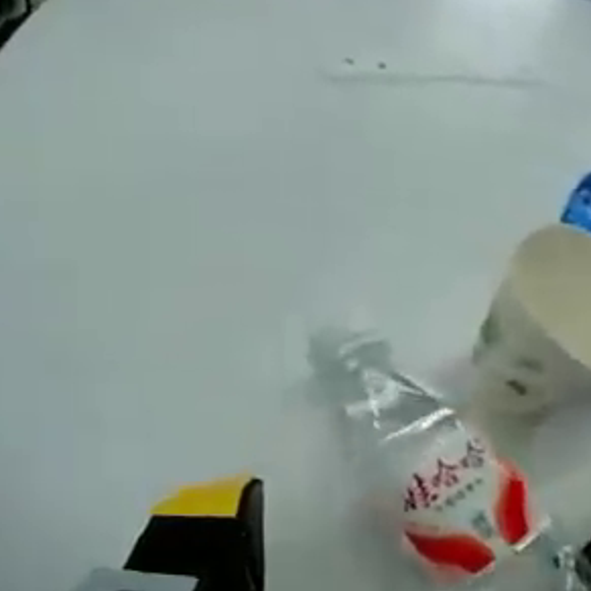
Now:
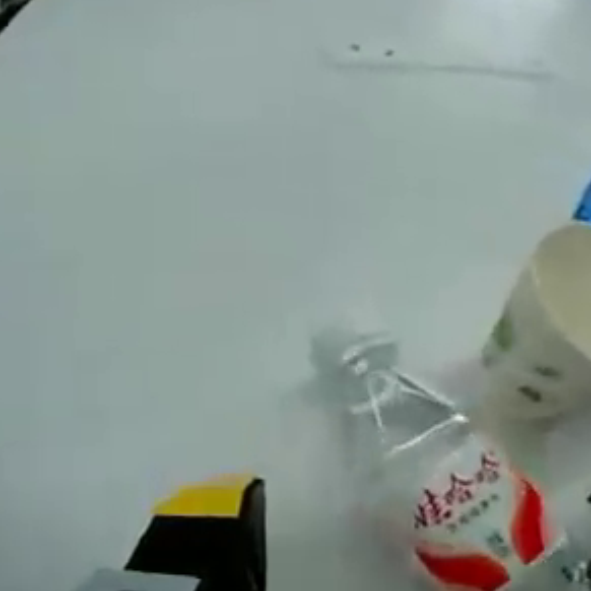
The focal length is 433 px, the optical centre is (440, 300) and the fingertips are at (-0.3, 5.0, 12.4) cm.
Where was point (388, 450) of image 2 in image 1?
[381, 439]
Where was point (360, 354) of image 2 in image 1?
[352, 351]
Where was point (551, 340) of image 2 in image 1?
[533, 336]
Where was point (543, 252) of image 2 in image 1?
[522, 253]
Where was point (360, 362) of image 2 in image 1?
[352, 359]
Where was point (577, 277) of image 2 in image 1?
[556, 276]
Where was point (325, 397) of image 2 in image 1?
[326, 396]
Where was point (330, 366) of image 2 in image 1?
[326, 364]
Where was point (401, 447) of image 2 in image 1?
[391, 436]
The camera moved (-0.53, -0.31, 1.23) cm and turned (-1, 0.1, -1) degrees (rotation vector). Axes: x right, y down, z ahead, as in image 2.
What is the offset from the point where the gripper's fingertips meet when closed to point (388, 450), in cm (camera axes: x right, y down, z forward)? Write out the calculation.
Match in image 1: (381, 439)
Lens distortion: small
With the camera's turn undone = (381, 439) rotated by (1, -0.1, 1) degrees = (378, 430)
Shift in y = 430 − 450 = -20 px
Pixels from centre = 430 − 300 = 130 px
Depth = (focal length × move down − pixels from centre × move ahead) / shift = (433 × (-0.31) − 130 × 1.23) / (-20) = (-134.23 − 159.9) / (-20) = -294.13 / (-20) = 14.7 cm
Right of the camera ≈ -1.9 cm
Down from the camera ≈ 5.3 cm
Offset = (right, down, depth) − fingertips = (-1.9, 5.3, 14.7) − (-0.3, 5.0, 12.4) = (-1.6, 0.3, 2.3) cm
If I closed now, would that point be between the fingertips? no
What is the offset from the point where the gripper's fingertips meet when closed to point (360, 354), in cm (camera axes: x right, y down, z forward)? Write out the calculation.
Match in image 1: (352, 351)
Lens distortion: small
With the camera's turn undone = (352, 351) rotated by (1, -0.1, 1) degrees = (351, 342)
Shift in y = 342 − 354 = -12 px
Pixels from centre = 342 − 300 = 42 px
Depth = (focal length × move down − pixels from centre × move ahead) / shift = (433 × (-0.31) − 42 × 1.23) / (-12) = (-134.23 − 51.66) / (-12) = -185.89 / (-12) = 15.5 cm
Right of the camera = (x − centre x) × depth / focal length = (360 − 440) × 15.5 / 433 = -2.9 cm
Down from the camera = (y − centre y) × depth / focal length = (354 − 300) × 15.5 / 433 = 1.9 cm
Offset = (right, down, depth) − fingertips = (-2.9, 1.9, 15.5) − (-0.3, 5.0, 12.4) = (-2.6, -3.1, 3.1) cm
If I closed now, would that point be between the fingertips? no
